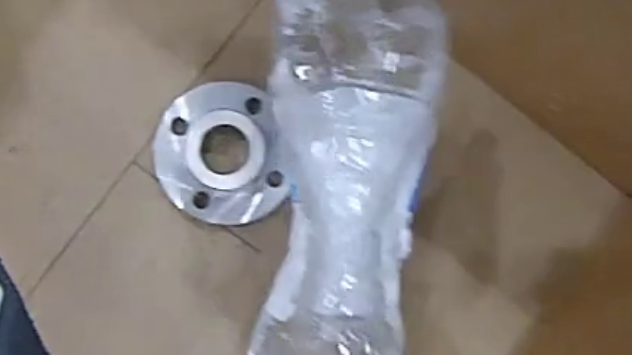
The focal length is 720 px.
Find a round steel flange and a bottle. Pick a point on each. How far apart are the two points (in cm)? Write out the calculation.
Round steel flange: pixel (216, 145), depth ≈ 28.7 cm
Bottle: pixel (361, 53), depth ≈ 24.7 cm
Offset in the image plane ≈ 6.6 cm
Depth offset = 28.7 − 24.7 = 4.0 cm
Straight-line distance = √(offset in the image plane² + depth offset²) = √(6.6² + 4.0²) = 7.7 cm
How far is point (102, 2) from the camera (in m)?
0.28
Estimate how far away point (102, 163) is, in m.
0.28
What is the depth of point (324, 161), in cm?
24.9
